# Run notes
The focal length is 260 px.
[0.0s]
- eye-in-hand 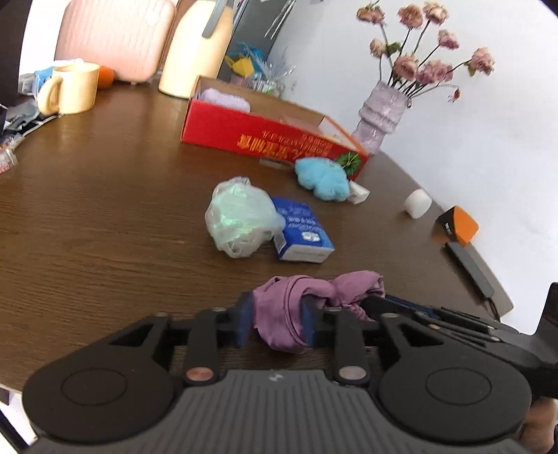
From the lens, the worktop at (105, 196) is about 22 centimeters away.
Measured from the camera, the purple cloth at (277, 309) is 14 centimeters away.
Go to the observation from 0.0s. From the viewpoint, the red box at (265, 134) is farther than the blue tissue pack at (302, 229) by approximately 12 centimeters.
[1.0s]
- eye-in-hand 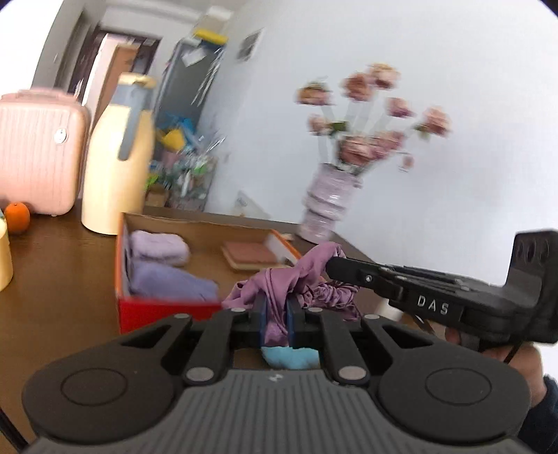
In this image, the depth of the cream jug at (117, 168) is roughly 39 centimeters.
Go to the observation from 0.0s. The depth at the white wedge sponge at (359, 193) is 42 centimeters.
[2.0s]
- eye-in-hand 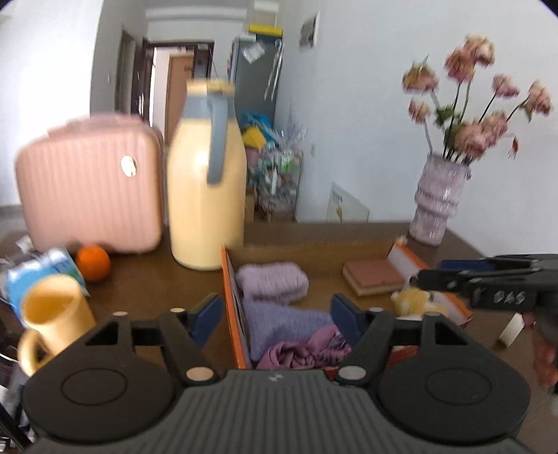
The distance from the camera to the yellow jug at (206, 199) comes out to 39 centimeters.
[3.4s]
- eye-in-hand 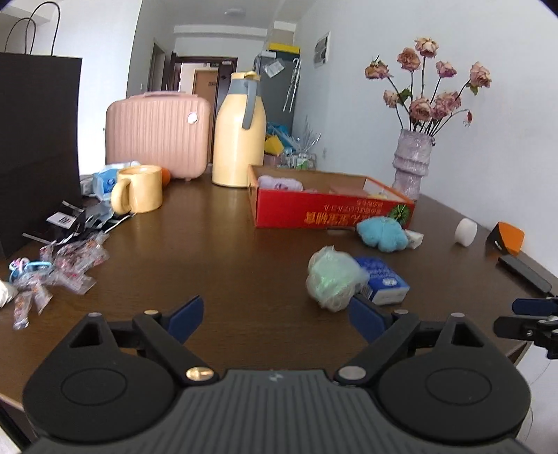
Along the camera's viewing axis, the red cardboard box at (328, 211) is 46 centimeters out.
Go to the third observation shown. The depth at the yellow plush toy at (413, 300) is 35 centimeters.
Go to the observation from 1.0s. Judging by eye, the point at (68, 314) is 25 centimeters from the camera.
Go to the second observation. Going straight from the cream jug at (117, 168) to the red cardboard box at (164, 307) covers 29 centimeters.
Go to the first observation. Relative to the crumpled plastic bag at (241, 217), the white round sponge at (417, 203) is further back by 28 centimeters.
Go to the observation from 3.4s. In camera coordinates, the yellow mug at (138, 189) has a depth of 43 centimeters.
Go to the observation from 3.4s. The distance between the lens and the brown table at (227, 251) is 36 centimeters.
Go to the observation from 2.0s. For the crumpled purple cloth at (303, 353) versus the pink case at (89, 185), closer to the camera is the crumpled purple cloth.
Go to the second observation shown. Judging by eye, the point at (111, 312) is 29 centimeters from the camera.
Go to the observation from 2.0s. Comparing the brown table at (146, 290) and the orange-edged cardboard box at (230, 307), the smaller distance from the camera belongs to the orange-edged cardboard box.
